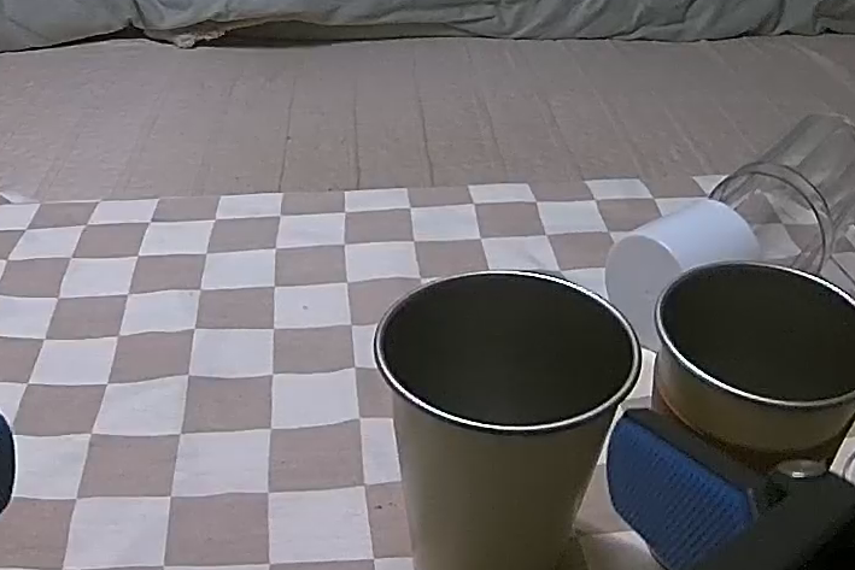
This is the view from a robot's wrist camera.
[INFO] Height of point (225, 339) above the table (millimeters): 0
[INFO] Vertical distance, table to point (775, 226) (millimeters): 37
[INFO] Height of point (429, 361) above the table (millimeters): 80
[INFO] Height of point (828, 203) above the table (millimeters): 49
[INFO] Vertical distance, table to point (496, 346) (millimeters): 79
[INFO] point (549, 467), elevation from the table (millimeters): 85
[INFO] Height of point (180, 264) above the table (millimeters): 0
